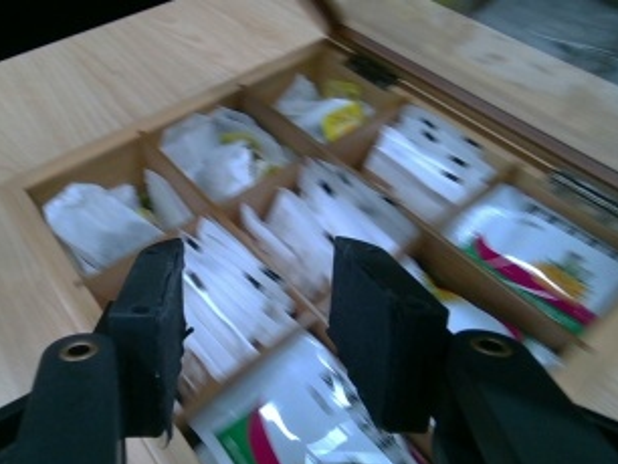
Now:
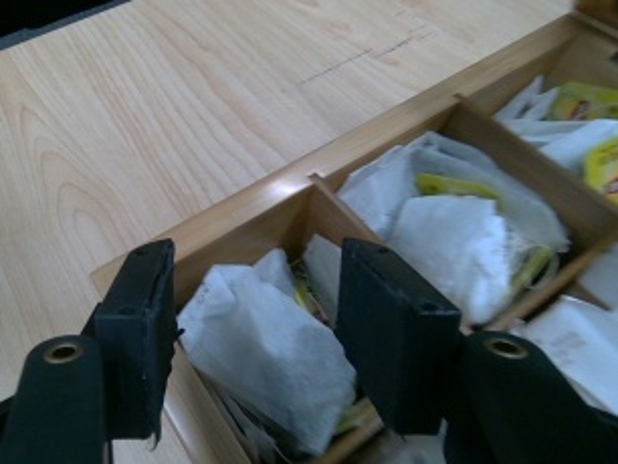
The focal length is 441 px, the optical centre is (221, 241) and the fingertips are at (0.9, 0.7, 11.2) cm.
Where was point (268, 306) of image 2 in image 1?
[109, 207]
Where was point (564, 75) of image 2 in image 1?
[323, 74]
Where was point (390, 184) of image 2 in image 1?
[202, 142]
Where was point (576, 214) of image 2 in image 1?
[299, 149]
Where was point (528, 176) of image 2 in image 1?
[275, 129]
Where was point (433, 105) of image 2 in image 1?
[224, 90]
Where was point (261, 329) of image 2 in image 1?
[101, 217]
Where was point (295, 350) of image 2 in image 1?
[124, 230]
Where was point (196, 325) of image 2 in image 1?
[56, 210]
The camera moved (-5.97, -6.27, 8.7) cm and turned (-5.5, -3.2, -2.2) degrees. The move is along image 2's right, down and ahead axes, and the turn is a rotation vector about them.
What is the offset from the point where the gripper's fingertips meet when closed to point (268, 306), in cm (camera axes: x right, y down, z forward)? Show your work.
Same point in image 1: (109, 207)
Lens distortion: small
Without the rotation = (109, 207) rotated by (5.5, 3.2, 2.2) degrees = (136, 161)
Shift in y = 161 − 306 = -145 px
Pixels from centre = 161 − 241 = -80 px
Depth = (focal length × move down − pixels from centre × move ahead) / shift = (441 × (-6.27) − (-80) × 8.7) / (-145) = (-2765.07 − (-696)) / (-145) = -2069.07 / (-145) = 14.3 cm
Right of the camera = (x − centre x) × depth / focal length = (268 − 221) × 14.3 / 441 = 1.5 cm
Down from the camera = (y − centre y) × depth / focal length = (306 − 241) × 14.3 / 441 = 2.1 cm
From the fingertips = (right, down, depth) − fingertips = (1.5, 2.1, 14.3) − (0.9, 0.7, 11.2) = (0.6, 1.4, 3.1) cm
Would the fingertips close on that exact spot? no
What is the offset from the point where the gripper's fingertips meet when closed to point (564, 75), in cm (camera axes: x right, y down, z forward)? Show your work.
Same point in image 1: (323, 74)
Lens distortion: small
Without the rotation = (323, 74) rotated by (5.5, 3.2, 2.2) degrees = (362, 25)
Shift in x = 362 − 564 = -202 px
Pixels from centre = 362 − 221 = 141 px
Depth = (focal length × move right − pixels from centre × move ahead) / shift = (441 × (-5.97) − 141 × 8.7) / (-202) = (-2632.77 − 1226.7) / (-202) = -3859.47 / (-202) = 19.1 cm
Right of the camera ≈ 15.0 cm
Down from the camera ≈ -7.3 cm
From the fingertips = (right, down, depth) − fingertips = (15.0, -7.3, 19.1) − (0.9, 0.7, 11.2) = (14.1, -8.0, 7.9) cm
Would the fingertips close on that exact spot? no
